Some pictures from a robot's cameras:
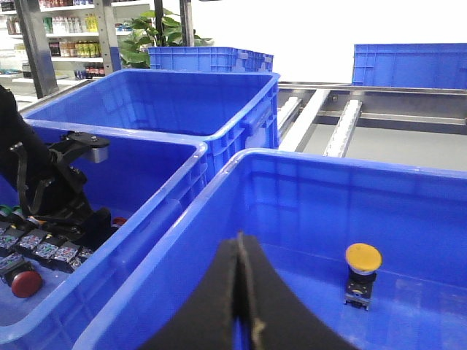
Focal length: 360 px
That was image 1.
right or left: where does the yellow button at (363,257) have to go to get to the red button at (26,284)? Left.
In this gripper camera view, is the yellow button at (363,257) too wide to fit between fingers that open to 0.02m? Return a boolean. True
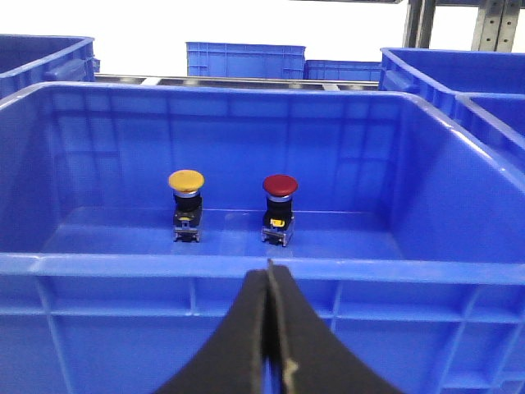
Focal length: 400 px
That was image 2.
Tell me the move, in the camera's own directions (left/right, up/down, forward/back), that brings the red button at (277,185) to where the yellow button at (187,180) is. Left 0.099m; up 0.004m; back 0.003m.
